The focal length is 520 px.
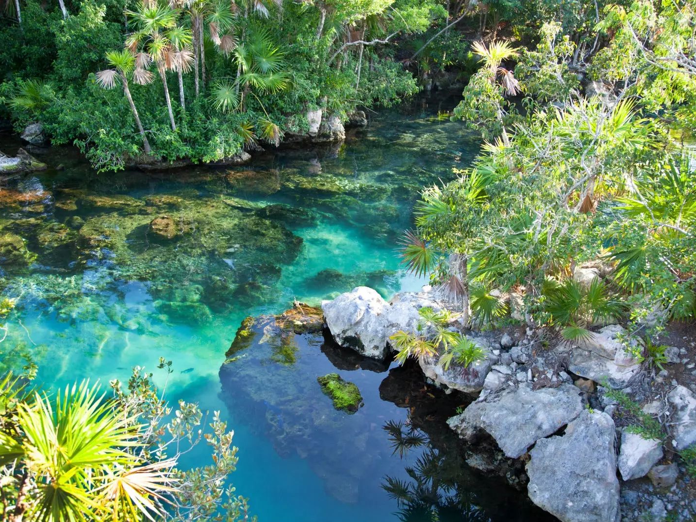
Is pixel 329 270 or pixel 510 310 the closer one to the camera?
pixel 510 310

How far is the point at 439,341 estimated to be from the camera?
932 cm

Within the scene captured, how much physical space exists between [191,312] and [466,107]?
747 centimetres

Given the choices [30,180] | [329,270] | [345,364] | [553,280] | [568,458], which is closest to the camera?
[568,458]

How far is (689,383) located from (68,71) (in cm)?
2093

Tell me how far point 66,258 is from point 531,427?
1200cm

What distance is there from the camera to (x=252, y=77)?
1804 cm

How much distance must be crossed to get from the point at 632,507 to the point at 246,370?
21.9ft

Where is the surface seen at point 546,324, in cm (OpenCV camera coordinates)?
(342, 110, 896)

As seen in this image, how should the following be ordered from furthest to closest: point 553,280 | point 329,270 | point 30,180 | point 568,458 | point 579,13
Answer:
point 579,13 > point 30,180 > point 329,270 > point 553,280 > point 568,458

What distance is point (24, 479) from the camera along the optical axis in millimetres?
4253

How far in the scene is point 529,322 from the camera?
9132mm

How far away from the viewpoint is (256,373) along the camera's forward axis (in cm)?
998

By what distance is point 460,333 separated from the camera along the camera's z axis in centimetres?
936

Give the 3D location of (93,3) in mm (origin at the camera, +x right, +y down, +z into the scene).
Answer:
(-9024, -9125, 18191)

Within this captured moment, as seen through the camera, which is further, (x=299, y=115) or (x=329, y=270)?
(x=299, y=115)

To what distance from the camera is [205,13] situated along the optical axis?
17.3m

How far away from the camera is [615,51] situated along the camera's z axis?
888 centimetres

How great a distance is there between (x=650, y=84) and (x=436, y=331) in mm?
5434

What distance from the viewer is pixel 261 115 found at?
19.9m

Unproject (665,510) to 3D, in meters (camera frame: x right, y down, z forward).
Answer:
(4.15, 3.25, 6.79)

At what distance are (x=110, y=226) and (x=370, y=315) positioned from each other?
923 centimetres

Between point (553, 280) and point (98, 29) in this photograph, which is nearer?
point (553, 280)
